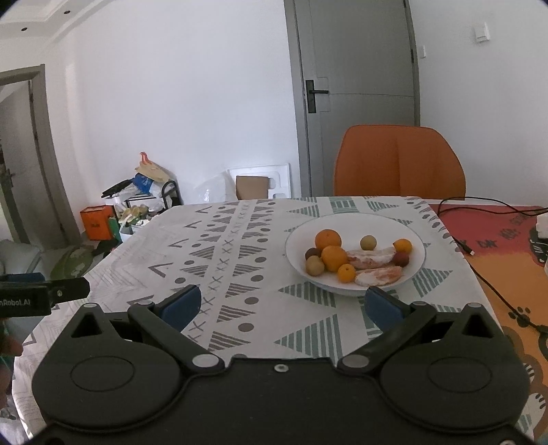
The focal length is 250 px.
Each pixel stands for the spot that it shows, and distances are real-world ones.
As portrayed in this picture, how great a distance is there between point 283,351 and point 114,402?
24.1cm

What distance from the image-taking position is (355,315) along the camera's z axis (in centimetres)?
28.7

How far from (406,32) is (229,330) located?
198.4cm

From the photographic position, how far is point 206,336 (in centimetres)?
27.8

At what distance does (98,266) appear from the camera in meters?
0.428

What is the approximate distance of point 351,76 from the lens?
146.0cm

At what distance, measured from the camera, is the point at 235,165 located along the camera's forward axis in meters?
1.853

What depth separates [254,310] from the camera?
12.36 inches

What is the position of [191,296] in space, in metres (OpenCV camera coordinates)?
(-0.043, 0.033, 0.114)

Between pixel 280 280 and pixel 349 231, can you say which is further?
pixel 349 231

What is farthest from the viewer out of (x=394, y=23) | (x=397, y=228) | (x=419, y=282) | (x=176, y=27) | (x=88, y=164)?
(x=88, y=164)

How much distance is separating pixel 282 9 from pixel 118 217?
2.146 metres

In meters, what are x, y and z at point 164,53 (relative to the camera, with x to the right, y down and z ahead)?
(-0.907, -1.329, 1.483)

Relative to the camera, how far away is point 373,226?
0.421 metres

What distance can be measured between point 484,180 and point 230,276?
114.0cm

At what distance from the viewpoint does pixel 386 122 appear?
156.5cm

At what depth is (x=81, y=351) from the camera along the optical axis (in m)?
0.047

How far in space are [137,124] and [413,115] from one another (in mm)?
2134

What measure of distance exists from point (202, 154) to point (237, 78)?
0.629 m

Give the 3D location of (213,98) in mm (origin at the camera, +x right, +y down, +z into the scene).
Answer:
(-494, -925, 1635)

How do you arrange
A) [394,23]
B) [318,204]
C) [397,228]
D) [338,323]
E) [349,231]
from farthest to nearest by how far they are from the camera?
[394,23] → [318,204] → [349,231] → [397,228] → [338,323]

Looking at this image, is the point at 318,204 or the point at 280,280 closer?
the point at 280,280

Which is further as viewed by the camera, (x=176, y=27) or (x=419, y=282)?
(x=176, y=27)
